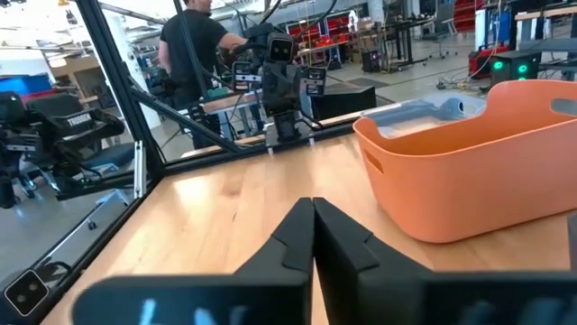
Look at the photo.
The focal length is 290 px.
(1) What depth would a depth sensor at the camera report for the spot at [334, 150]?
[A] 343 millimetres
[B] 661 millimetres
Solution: [B] 661 millimetres
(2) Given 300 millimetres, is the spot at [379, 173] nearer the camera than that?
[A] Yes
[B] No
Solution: [B] No
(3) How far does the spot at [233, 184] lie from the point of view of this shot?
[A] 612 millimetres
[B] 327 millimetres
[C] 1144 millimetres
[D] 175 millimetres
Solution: [A] 612 millimetres
